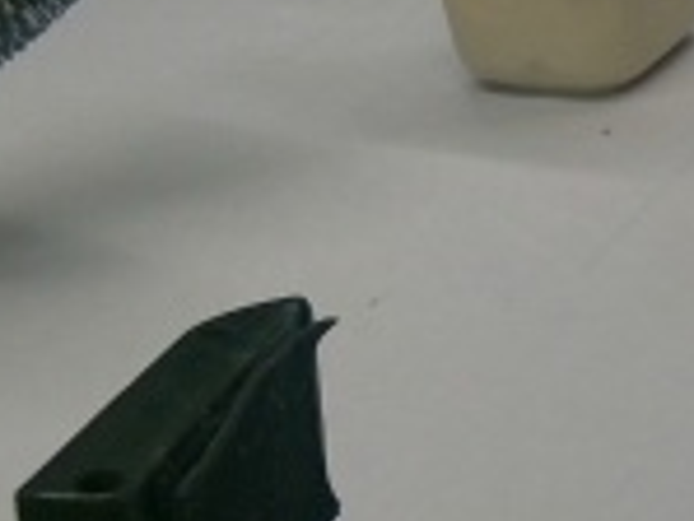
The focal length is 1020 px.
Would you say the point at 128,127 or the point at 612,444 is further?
the point at 128,127

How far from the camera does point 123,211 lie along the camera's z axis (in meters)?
0.381

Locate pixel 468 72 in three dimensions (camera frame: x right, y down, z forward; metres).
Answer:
(0.050, -0.077, 0.421)

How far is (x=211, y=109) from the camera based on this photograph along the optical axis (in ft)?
1.489

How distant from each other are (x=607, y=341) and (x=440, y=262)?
2.70 inches

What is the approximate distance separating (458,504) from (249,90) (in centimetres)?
29.8

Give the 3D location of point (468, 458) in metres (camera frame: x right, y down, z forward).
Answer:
(0.026, 0.042, 0.215)

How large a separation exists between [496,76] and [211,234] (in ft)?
0.399

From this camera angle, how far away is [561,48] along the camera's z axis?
0.355 metres

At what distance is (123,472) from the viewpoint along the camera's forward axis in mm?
73

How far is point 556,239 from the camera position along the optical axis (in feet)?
0.929

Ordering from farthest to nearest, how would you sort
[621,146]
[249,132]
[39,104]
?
[39,104], [249,132], [621,146]

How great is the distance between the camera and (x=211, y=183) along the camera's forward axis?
1.257 ft

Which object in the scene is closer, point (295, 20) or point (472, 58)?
point (472, 58)

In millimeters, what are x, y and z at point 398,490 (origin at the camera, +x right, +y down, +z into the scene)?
(11, 48, 212)

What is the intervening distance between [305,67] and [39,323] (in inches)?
7.75

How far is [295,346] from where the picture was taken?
9.5cm

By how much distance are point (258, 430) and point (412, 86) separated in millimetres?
348

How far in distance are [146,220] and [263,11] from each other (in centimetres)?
23.9

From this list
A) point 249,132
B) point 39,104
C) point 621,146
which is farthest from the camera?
point 39,104

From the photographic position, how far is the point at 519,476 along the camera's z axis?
204mm

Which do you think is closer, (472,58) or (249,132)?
(472,58)

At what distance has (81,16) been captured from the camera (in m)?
0.657
